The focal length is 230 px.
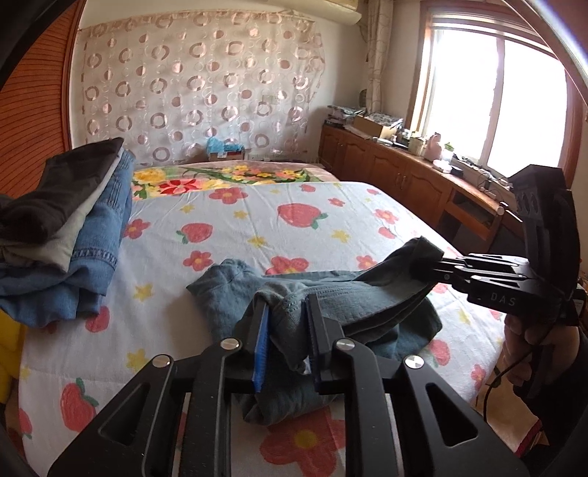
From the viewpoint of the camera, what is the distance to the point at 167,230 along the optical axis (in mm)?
290

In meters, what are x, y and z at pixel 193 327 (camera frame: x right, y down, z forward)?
(-0.087, 0.073, 0.184)

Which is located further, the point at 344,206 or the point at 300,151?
the point at 300,151

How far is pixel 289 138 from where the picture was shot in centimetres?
201.3

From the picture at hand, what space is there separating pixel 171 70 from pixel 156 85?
6.82 inches

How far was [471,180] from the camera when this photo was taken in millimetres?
1145

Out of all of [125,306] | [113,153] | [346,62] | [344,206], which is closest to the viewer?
[125,306]

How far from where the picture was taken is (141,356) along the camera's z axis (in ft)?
0.486

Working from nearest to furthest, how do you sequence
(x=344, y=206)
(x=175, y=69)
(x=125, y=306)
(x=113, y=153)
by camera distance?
(x=125, y=306) < (x=113, y=153) < (x=344, y=206) < (x=175, y=69)

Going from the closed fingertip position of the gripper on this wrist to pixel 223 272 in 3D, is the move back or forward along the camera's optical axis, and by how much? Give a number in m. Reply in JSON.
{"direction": "forward", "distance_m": 0.076}

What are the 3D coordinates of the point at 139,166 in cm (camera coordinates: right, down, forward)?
(-133.3, -72.2, 162.4)

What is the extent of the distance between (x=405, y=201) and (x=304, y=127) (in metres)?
1.233

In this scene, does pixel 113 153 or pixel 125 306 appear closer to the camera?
pixel 125 306

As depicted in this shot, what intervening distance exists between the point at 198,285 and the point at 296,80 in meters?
2.151

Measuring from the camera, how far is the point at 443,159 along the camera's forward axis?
1.264 meters

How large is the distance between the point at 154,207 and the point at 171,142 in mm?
1746

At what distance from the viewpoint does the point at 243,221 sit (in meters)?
0.331

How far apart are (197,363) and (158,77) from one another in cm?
210.9

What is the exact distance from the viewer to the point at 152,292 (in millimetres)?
203

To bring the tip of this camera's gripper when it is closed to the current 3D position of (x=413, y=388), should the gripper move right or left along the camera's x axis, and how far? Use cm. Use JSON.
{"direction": "right", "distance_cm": 3.8}

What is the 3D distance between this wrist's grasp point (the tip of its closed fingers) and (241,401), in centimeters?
8.2

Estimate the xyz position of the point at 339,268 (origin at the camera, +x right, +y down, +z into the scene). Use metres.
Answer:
(0.064, 0.027, 0.277)

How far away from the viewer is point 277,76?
1599mm

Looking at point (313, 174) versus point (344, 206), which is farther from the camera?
point (313, 174)

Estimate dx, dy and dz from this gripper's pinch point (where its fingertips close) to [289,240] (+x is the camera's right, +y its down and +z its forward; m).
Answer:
(0.001, -0.044, 0.178)

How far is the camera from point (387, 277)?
0.604 ft

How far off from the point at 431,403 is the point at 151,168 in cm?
148.7
